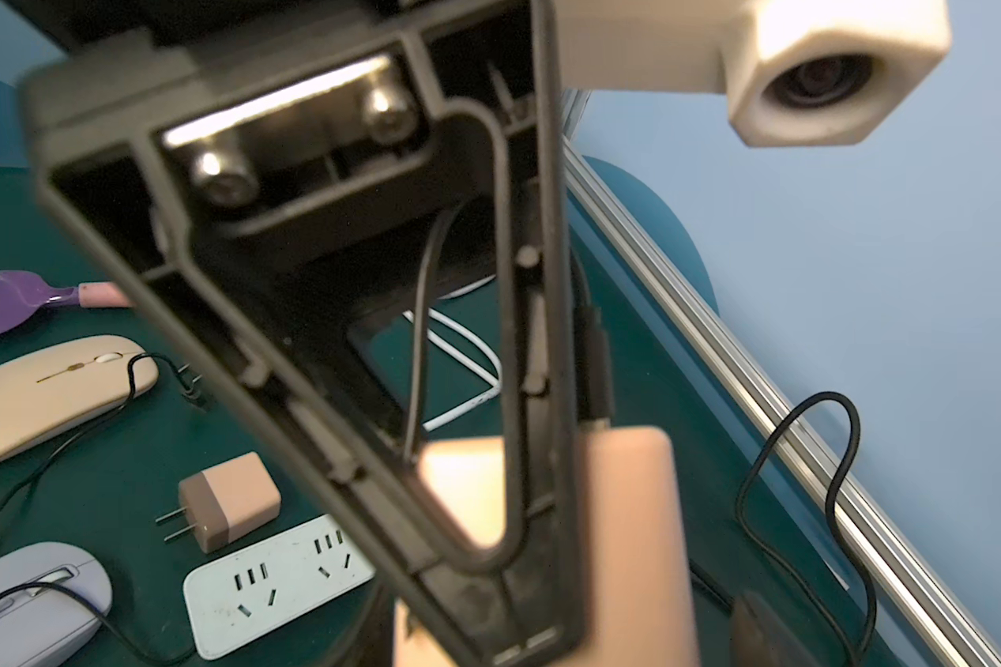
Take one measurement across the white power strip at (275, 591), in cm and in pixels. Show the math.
Actual span ≈ 4.6 cm
Edge pixels: (252, 545), (290, 621)
Span in the image = sqrt((290 - 252)^2 + (621 - 545)^2) = 85 px
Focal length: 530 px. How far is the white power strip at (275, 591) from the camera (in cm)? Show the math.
Distance = focal length * actual span / span in the image = 530 * 4.6 / 85 = 28.7 cm
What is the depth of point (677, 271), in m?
0.66
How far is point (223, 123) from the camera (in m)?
0.07
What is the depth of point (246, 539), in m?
0.35
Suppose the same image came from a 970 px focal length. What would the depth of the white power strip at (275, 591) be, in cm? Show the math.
Distance = focal length * actual span / span in the image = 970 * 4.6 / 85 = 52.5 cm
